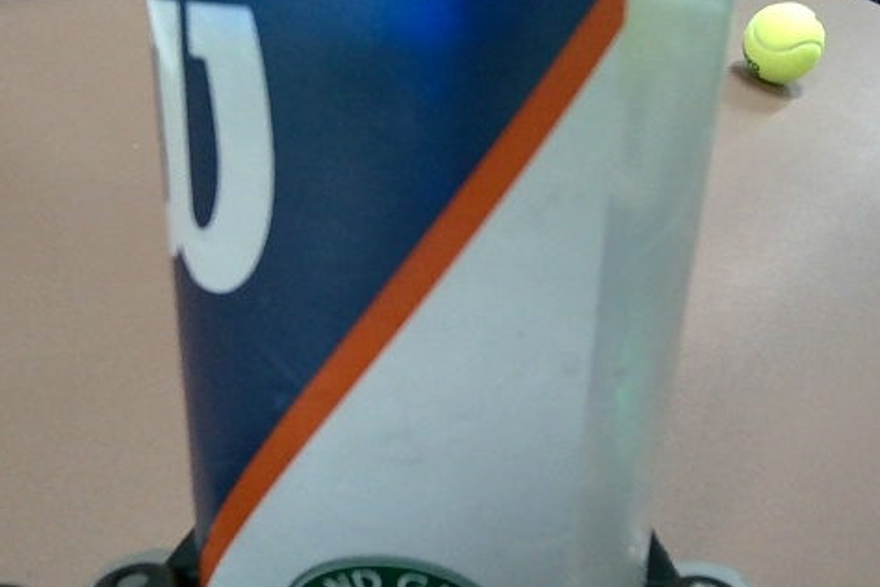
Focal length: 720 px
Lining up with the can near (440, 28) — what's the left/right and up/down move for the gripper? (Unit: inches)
right: 0.3 inches, then up: 3.6 inches
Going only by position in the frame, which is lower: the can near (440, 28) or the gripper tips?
the gripper tips
